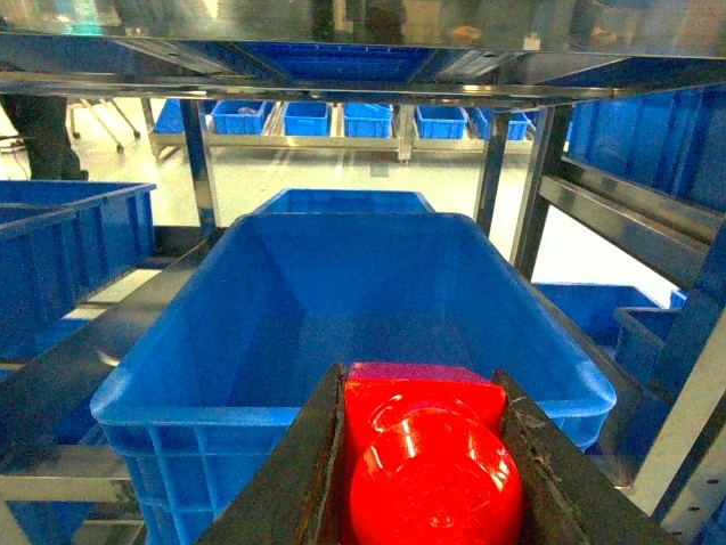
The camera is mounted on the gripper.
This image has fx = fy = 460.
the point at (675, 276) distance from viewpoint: 59.1 centimetres
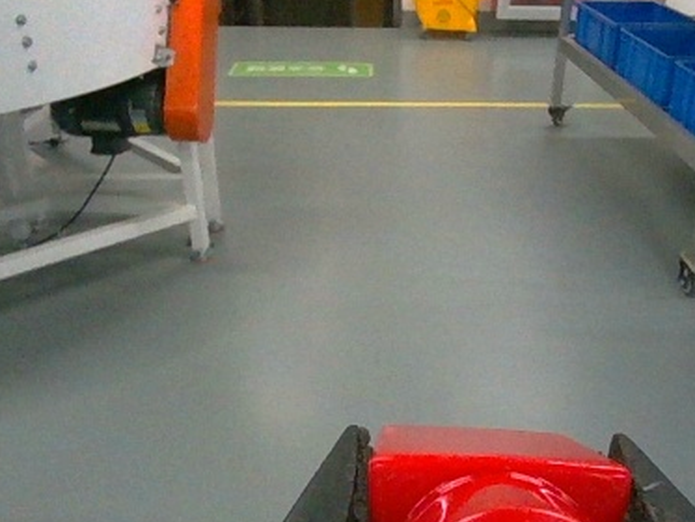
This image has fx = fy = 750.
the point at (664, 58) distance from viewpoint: 227.4 centimetres
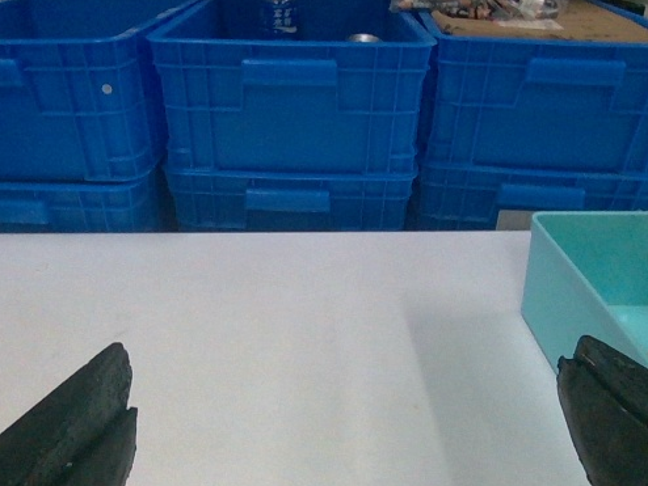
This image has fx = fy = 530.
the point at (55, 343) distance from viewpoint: 45.5 centimetres
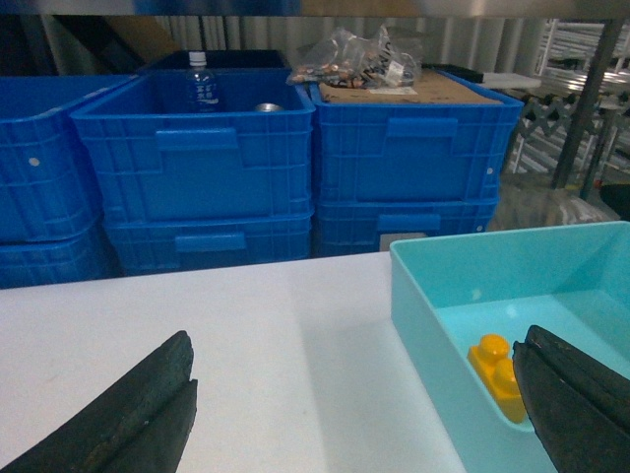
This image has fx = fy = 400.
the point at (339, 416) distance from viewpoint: 36.2 centimetres
